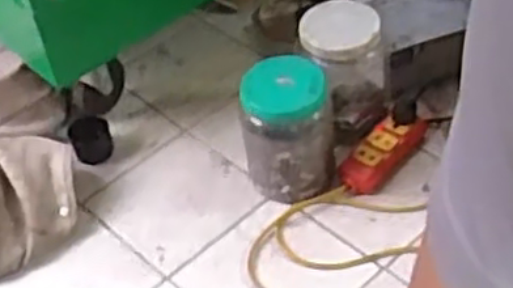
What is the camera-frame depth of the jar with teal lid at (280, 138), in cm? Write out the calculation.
Edge pixels: (276, 55), (295, 203)
Actual size across the line of sight: about 20.3 cm
Size in pixels = sqrt((295 - 276)^2 + (203 - 55)^2) = 149 px
Focal length: about 880 px
Distance from the camera = focal length * actual size / size in pixels = 880 * 20.3 / 149 = 119.9 cm
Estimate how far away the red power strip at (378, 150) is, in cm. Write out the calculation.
Edge pixels: (420, 118), (350, 192)
Actual size across the line of sight: about 14.5 cm
Size in pixels = sqrt((420 - 350)^2 + (192 - 118)^2) = 102 px
Distance from the camera = focal length * actual size / size in pixels = 880 * 14.5 / 102 = 125.1 cm
